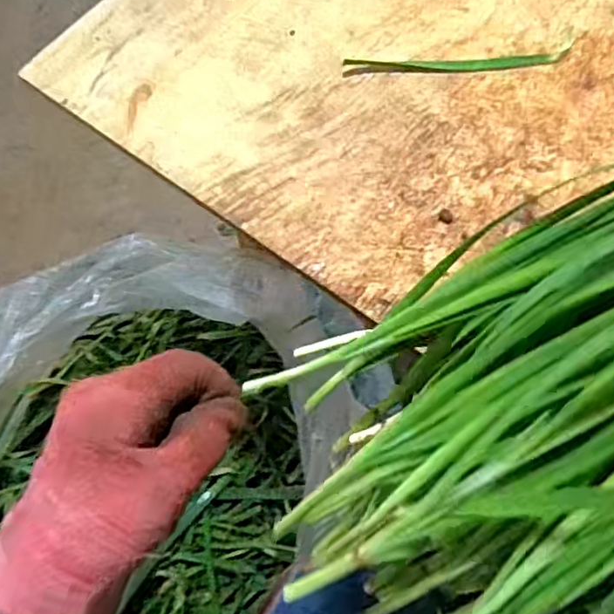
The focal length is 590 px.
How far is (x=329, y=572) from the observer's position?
0.235 metres

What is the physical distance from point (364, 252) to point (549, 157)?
0.416 feet

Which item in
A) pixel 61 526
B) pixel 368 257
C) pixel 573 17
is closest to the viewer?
pixel 61 526

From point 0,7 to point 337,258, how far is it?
116.1 cm

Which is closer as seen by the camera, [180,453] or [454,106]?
[180,453]

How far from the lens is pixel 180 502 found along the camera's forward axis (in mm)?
255

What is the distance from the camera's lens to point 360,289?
31.9 centimetres

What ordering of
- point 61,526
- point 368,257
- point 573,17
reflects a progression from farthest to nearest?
point 573,17
point 368,257
point 61,526

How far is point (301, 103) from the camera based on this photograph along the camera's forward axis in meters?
0.356

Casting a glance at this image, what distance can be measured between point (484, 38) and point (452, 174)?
107mm

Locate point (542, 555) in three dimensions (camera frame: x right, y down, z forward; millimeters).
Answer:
(84, 87, 217)

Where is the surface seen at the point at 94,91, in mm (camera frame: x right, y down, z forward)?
(-132, -136, 367)

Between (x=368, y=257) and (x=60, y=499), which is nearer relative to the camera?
(x=60, y=499)

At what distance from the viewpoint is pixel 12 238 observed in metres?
0.924

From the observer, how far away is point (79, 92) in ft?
1.203

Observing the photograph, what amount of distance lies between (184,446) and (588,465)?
0.157 m

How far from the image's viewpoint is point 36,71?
0.371m

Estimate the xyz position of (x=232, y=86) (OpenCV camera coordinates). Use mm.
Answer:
(-46, -138, 361)

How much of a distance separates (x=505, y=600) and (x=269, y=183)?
9.20 inches

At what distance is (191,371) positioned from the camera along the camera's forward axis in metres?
0.269

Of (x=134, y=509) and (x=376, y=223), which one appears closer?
(x=134, y=509)

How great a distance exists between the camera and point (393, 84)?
35.9 centimetres

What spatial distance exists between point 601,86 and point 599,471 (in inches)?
10.05
